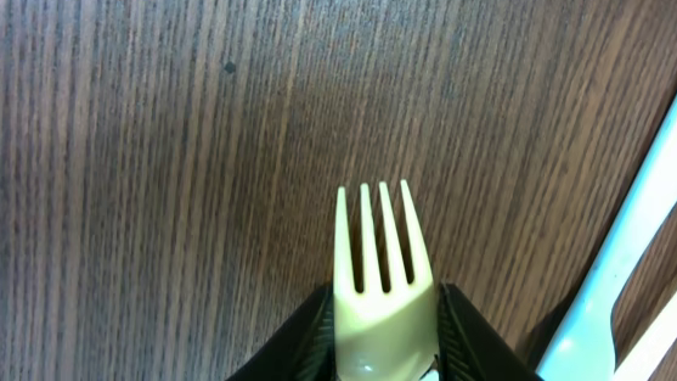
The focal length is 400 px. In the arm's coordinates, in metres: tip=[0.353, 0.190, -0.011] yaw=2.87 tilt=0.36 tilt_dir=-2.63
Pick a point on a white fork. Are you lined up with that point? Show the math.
White fork: at (384, 320)
Going straight down, the gripper lands at: (386, 302)
Error right in the picture ≈ -0.002 m
Error up in the picture ≈ 0.001 m
Picture right, in the arm's axes = (cos(yaw), sin(yaw)) = (cos(2.87), sin(2.87)) = (-0.963, 0.268)
Picture up, in the arm's axes = (-sin(yaw), cos(yaw)) = (-0.268, -0.963)
Move = error right × picture right + error up × picture up = -0.002 × (-0.963, 0.268) + 0.001 × (-0.268, -0.963) = (0.002, -0.001) m
New position = tip + move = (0.353, 0.190) + (0.002, -0.001) = (0.355, 0.189) m
Distance to move = √(0.002² + (-0.001)²) = 0.002 m
Lined up (within 0.02 m)? 0.002 < 0.02, so yes
